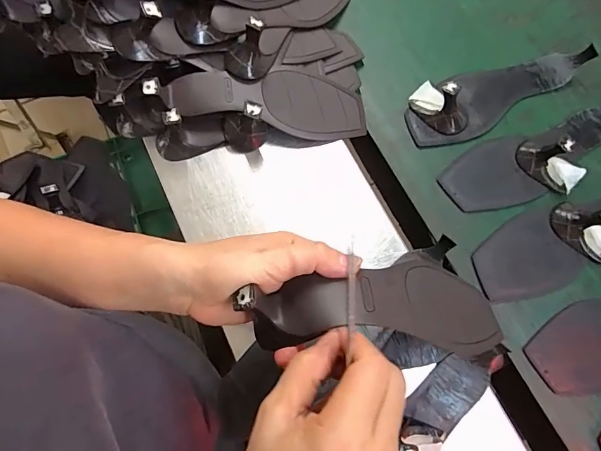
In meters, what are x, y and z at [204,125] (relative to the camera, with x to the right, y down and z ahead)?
(-0.103, -0.108, 0.437)

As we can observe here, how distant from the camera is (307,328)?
0.26 metres

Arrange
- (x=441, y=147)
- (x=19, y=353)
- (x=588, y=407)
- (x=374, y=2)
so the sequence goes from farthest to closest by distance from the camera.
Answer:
(x=374, y=2) → (x=441, y=147) → (x=588, y=407) → (x=19, y=353)

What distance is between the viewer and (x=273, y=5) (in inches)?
18.22

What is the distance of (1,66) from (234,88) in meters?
0.59

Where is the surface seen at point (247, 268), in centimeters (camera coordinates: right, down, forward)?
(-3.2, 2.6, 24.8)

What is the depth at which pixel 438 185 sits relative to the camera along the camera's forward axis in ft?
1.45

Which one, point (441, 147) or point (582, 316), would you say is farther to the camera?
point (441, 147)

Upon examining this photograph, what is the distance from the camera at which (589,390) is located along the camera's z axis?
14.35 inches

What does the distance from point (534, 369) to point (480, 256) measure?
4.60 inches

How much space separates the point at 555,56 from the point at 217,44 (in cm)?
40.7

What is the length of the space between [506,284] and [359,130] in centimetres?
22.6

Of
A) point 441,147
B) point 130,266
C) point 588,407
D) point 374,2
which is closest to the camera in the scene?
point 130,266

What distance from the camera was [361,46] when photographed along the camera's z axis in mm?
508

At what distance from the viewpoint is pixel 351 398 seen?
0.653 feet

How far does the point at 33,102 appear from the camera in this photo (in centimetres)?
140.5

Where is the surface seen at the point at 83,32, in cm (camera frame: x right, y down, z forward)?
(-20.4, -18.2, 38.8)

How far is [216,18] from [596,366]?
51.5cm

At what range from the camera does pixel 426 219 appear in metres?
0.43

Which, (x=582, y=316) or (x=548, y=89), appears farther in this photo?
(x=548, y=89)

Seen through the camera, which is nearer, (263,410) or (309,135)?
(263,410)

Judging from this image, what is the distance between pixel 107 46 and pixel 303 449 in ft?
1.29

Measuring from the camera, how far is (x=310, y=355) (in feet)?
0.77
